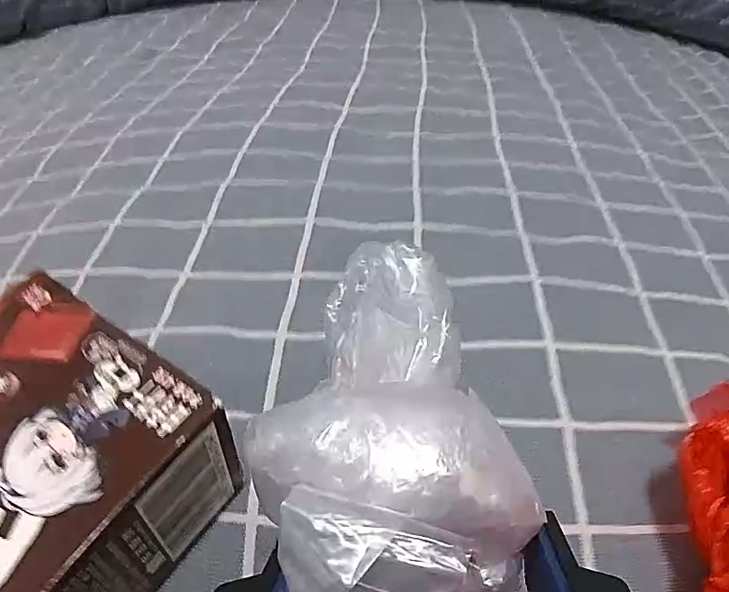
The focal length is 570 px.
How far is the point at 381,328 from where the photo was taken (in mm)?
130

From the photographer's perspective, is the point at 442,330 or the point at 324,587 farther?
the point at 442,330

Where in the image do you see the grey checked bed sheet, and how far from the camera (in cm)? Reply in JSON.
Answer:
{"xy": [515, 183], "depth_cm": 29.9}

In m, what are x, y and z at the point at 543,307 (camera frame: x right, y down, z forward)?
(0.072, 0.004, 0.220)

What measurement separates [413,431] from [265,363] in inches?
4.35

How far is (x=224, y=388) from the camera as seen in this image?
190mm

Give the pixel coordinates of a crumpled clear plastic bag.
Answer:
[396, 458]

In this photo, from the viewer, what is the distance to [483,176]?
0.304m

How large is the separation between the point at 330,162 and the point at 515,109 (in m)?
0.156

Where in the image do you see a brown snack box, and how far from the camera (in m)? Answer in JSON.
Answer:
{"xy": [1, 495], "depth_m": 0.107}

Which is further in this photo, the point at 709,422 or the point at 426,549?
the point at 709,422

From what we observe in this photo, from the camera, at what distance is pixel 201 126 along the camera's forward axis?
35.9 centimetres

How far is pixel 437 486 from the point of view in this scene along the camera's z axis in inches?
3.57

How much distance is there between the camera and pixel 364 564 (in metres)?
0.082

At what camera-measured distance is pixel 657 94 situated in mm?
448

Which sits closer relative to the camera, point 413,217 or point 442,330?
point 442,330

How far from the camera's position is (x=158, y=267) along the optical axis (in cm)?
24.2

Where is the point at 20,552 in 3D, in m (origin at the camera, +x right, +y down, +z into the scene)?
(-0.078, 0.052, 0.098)

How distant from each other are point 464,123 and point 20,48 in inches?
25.26

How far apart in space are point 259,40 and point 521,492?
20.67 inches
